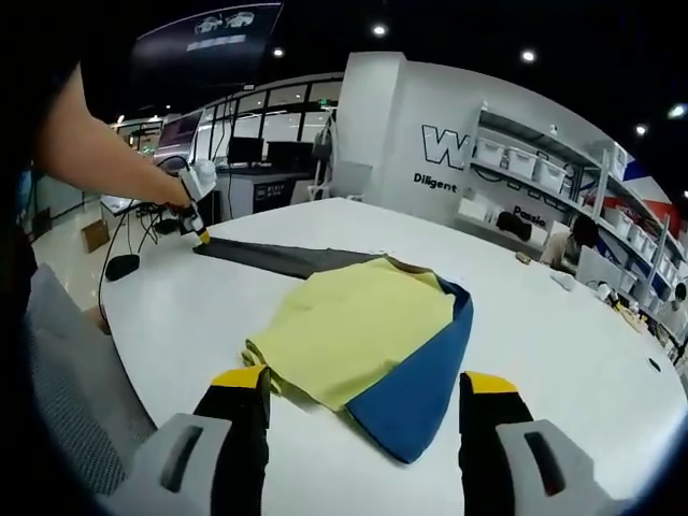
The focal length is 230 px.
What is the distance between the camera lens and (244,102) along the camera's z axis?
338.0cm

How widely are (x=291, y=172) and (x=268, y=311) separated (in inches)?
97.00

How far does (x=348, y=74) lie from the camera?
2.04 m

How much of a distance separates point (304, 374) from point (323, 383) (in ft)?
0.07

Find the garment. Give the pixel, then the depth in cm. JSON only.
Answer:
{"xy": [360, 323], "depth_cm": 31.0}

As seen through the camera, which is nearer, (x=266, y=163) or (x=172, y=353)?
(x=172, y=353)

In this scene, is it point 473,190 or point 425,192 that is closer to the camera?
point 473,190

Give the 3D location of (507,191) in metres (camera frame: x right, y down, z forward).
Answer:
(1.739, -0.901, 2.095)

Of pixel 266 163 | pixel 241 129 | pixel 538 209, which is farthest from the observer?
pixel 241 129

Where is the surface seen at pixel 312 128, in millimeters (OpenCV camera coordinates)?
(-740, -2323, 3160)

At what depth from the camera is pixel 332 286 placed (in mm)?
396

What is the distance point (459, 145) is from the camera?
2.15 metres

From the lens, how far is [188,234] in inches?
19.86

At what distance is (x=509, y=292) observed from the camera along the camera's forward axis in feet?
1.68

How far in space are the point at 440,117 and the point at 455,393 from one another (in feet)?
9.25

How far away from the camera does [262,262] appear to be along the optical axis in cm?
43.8

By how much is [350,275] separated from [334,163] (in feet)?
7.54

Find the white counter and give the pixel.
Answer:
(559, 323)

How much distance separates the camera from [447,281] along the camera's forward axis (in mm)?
478
